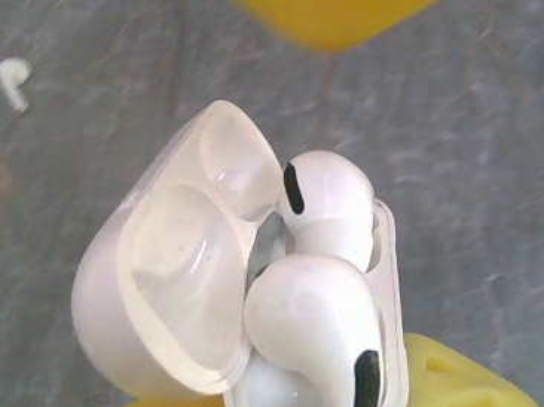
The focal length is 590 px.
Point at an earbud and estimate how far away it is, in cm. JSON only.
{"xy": [311, 315], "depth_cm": 6.3}
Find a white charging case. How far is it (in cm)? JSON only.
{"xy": [158, 293], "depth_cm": 6.1}
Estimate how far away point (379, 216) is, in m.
0.097
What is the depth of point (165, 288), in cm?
6.2
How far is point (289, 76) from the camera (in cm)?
32.9
